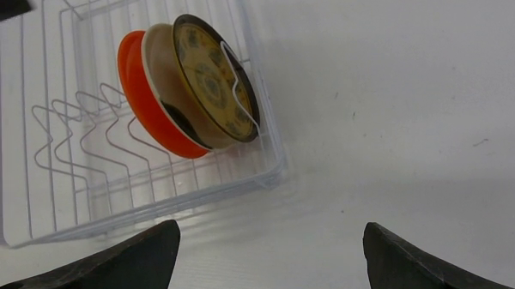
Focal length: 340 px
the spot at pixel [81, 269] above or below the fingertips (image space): below
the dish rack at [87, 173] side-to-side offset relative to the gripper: left 26.6 cm
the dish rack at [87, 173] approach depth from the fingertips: 22.9 cm
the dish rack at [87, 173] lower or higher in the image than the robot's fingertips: higher
